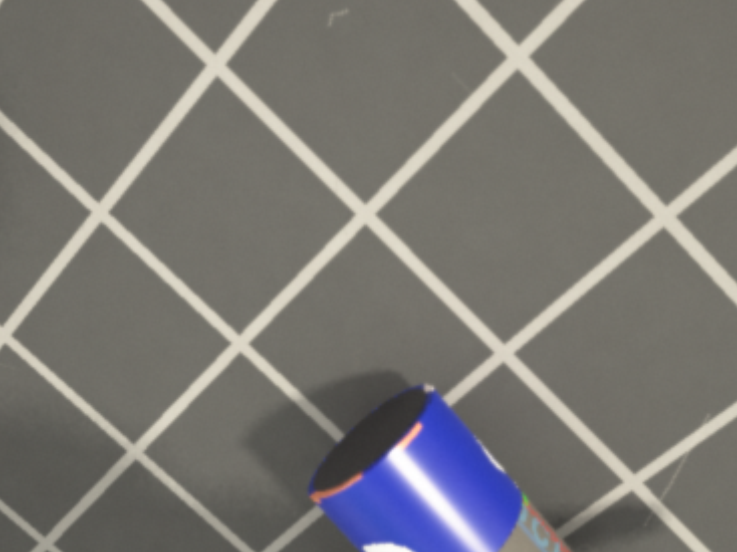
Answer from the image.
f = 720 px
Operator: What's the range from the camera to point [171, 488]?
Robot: Approx. 0.137 m
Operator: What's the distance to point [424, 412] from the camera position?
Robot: Approx. 0.105 m
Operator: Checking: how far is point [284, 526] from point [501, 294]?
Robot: Approx. 0.061 m
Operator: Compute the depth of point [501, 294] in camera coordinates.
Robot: Approx. 0.117 m
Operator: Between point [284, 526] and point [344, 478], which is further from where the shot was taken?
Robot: Point [284, 526]
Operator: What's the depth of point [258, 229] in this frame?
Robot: Approx. 0.121 m
